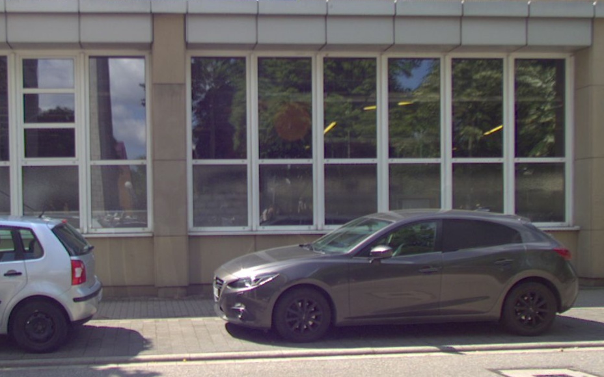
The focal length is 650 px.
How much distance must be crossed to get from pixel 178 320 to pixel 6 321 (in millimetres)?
2368

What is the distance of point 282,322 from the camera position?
289 inches

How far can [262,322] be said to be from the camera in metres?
7.37

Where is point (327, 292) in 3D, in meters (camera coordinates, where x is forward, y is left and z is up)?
(7.44, -0.26, -1.15)

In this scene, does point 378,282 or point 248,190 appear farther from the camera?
point 248,190

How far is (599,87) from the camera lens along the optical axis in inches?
491

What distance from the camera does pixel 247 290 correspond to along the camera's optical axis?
291 inches

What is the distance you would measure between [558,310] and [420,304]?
64.0 inches

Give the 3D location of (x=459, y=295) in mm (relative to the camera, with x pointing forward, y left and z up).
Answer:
(7747, -1743, -1195)

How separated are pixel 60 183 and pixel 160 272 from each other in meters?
2.27

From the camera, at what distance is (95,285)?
6.91 m

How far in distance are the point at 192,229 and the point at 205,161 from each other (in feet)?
3.92

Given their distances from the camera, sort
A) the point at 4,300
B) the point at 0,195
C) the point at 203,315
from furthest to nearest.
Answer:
the point at 0,195 → the point at 203,315 → the point at 4,300

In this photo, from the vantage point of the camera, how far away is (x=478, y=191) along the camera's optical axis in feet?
45.0

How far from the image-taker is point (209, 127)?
12658 mm

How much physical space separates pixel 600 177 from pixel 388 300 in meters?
6.45

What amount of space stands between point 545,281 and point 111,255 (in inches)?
253

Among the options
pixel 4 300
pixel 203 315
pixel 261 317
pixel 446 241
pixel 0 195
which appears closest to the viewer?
pixel 4 300

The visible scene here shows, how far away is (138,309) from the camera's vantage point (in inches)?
356

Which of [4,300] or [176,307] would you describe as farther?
[176,307]

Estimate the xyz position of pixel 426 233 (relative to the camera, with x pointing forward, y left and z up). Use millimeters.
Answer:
(8256, -1468, -545)

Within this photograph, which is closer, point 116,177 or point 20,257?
point 20,257

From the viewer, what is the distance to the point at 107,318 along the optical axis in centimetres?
818
